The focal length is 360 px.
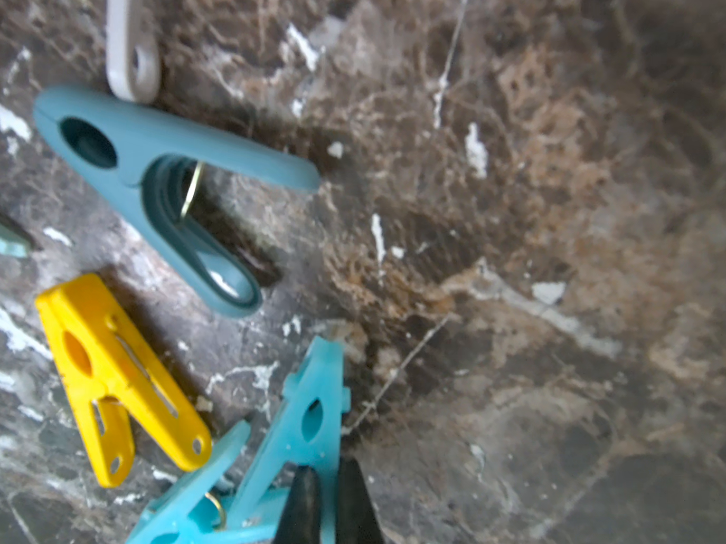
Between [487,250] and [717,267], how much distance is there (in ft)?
0.167

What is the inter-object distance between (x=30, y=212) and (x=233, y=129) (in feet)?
0.186

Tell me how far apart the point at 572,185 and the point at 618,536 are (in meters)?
0.099

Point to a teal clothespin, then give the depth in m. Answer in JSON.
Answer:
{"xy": [151, 150], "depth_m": 0.063}

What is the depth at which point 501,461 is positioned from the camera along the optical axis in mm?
103

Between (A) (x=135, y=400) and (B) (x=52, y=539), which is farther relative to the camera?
(B) (x=52, y=539)

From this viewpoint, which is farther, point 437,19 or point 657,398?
point 657,398

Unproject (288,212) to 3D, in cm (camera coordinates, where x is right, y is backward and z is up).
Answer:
(-1.8, -8.2, 1.3)

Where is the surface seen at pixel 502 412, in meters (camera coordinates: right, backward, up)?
(0.037, -0.099, -0.035)

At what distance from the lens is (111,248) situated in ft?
0.275

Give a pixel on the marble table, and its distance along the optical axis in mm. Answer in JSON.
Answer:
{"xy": [591, 211], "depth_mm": 84}

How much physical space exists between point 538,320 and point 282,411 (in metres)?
0.065

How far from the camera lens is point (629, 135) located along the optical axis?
8.0 cm

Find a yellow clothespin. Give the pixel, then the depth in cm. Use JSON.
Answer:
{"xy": [129, 381], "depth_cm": 8.1}

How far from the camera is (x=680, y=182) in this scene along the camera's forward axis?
8.3 cm

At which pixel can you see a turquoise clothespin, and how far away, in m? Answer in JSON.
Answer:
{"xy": [269, 458], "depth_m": 0.085}

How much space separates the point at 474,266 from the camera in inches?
3.43

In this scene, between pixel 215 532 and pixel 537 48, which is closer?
pixel 537 48

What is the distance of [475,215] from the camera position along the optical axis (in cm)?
8.4

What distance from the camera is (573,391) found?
9.7 cm

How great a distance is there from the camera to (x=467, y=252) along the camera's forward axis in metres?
0.086
